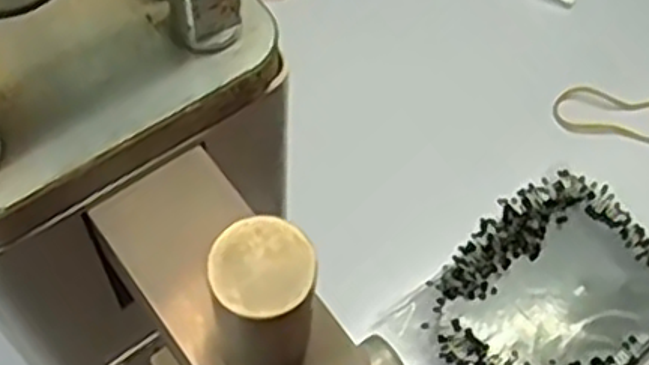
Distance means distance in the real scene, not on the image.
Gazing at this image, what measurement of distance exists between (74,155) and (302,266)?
4.7cm

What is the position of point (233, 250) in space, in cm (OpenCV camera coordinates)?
(-1.1, 0.8, 11.3)

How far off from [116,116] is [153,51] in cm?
1.3

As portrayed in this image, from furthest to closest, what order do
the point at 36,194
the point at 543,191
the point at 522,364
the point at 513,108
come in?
the point at 513,108 > the point at 543,191 > the point at 522,364 > the point at 36,194

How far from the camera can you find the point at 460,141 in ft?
1.658

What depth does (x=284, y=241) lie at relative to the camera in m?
0.114

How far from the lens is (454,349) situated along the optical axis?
30.5 centimetres

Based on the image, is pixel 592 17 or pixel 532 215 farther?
pixel 592 17

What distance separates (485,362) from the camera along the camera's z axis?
0.303m

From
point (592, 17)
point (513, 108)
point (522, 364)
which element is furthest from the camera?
point (592, 17)

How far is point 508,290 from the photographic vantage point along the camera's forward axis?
1.034ft

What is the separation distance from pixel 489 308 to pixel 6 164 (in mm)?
210

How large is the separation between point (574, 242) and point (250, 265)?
0.236m

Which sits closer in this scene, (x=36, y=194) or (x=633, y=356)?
(x=36, y=194)

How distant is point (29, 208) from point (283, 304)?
5.0cm

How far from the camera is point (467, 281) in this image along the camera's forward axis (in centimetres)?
31.5

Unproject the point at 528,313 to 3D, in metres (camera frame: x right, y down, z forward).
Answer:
(0.071, 0.046, 0.312)

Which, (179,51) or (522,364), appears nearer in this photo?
(179,51)

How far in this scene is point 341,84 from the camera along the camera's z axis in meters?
0.497

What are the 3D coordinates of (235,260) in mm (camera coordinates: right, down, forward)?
(-11, 10, 112)

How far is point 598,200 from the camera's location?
0.332 metres

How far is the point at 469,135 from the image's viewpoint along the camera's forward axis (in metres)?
0.502

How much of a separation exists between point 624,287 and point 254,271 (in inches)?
9.38
